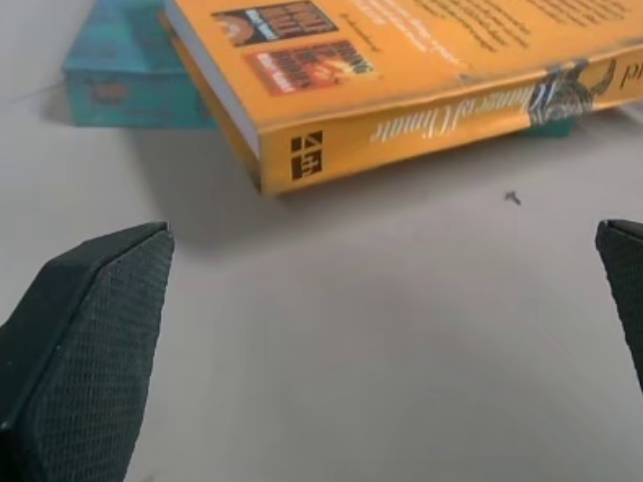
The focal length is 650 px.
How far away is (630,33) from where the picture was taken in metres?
0.270

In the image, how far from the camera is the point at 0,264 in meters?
0.238

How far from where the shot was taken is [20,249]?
243mm

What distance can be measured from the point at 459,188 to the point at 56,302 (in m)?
0.231

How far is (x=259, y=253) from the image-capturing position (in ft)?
0.811

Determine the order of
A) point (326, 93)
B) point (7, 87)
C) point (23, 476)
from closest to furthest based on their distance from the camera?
point (23, 476)
point (326, 93)
point (7, 87)

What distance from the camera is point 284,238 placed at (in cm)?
25.4

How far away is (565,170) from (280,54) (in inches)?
5.63

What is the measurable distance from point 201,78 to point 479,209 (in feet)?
0.430

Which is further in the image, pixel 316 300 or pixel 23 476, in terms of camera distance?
pixel 316 300

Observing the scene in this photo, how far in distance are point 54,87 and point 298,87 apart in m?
0.161

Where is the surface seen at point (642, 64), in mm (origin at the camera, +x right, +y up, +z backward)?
(138, 76, -269)

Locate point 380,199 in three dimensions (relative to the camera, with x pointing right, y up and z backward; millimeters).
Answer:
(25, 18, -274)

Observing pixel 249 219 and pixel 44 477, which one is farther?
pixel 249 219

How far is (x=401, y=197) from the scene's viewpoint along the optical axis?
10.79 inches

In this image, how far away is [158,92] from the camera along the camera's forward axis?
292 millimetres

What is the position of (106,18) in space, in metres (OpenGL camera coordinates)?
(-0.108, 0.112, -0.315)

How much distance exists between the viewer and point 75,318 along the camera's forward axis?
69mm

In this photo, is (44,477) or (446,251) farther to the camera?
(446,251)

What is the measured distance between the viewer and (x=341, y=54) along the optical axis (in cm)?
24.6

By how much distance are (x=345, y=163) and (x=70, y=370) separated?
17.8 cm

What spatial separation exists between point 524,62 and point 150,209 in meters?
0.162

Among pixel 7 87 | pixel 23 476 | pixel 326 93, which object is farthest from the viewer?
pixel 7 87
